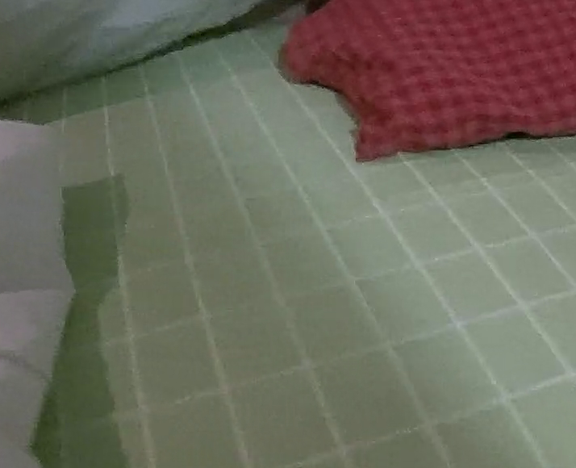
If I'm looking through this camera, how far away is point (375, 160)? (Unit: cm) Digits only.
39
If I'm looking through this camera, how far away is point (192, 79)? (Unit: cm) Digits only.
52
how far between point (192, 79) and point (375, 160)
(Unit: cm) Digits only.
21
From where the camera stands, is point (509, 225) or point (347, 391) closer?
point (347, 391)
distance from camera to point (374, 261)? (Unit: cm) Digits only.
31
